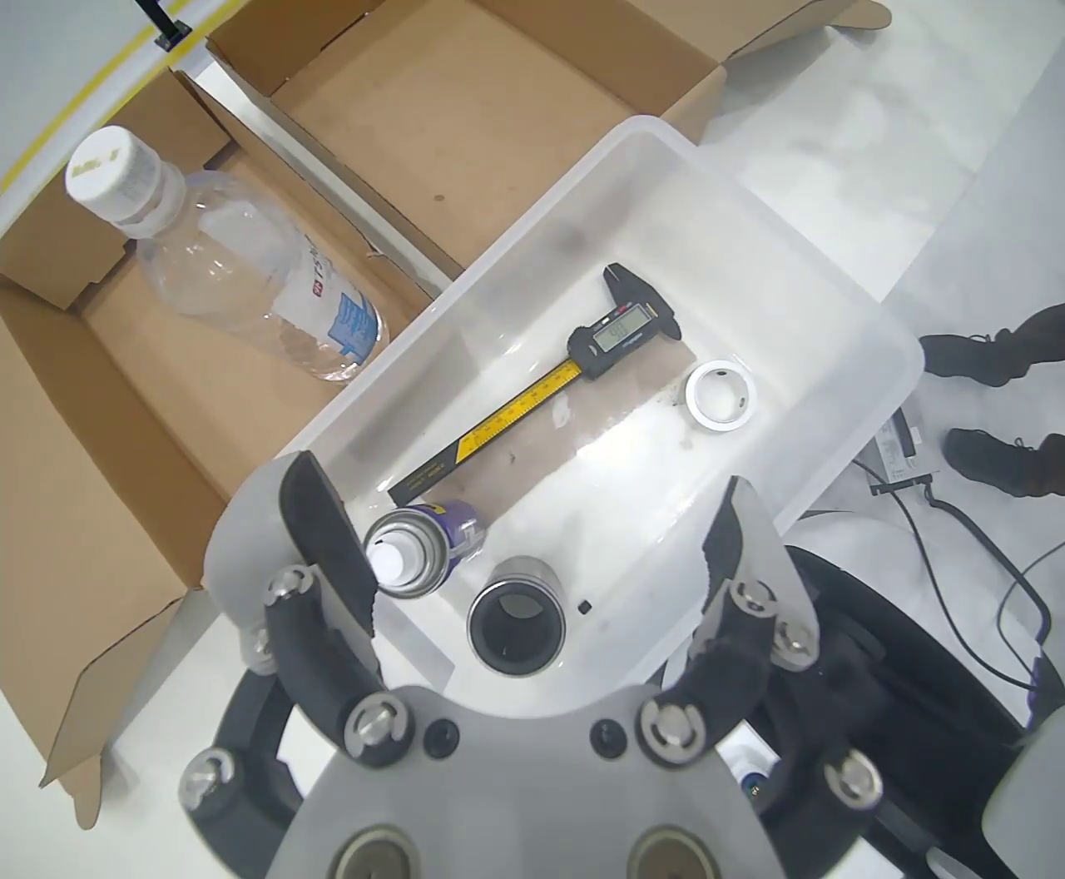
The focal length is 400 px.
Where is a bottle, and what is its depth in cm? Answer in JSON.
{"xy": [220, 251], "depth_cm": 16.1}
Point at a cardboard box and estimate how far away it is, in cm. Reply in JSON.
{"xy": [138, 416], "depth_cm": 28.3}
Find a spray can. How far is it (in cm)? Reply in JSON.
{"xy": [416, 544], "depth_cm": 17.8}
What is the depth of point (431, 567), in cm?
17.9
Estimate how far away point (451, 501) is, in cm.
26.5
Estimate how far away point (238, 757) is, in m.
0.065
